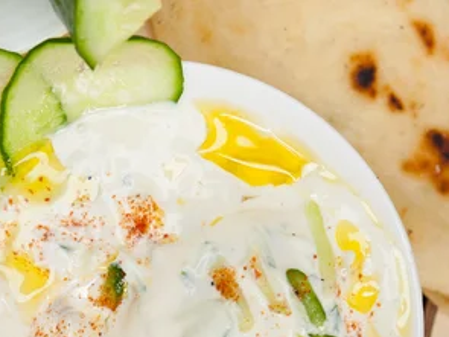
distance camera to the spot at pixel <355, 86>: 15.9 in
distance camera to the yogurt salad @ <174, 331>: 14.9 in
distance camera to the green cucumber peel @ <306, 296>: 15.0 in
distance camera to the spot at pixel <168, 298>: 15.0 in
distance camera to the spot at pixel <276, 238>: 15.1 in
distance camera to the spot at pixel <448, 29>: 15.8 in
